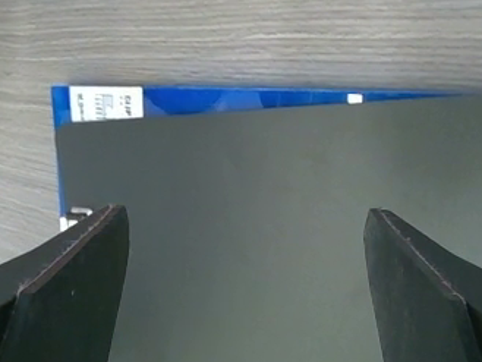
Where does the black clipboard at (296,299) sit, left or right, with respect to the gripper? Right.
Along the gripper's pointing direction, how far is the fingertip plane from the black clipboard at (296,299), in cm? 4.8cm.
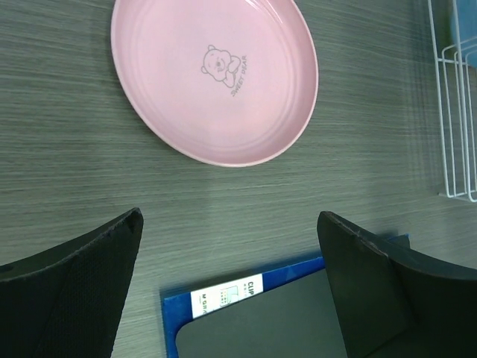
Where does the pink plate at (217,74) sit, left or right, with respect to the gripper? Left.
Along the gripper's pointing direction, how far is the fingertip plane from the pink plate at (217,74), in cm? 17.3cm.
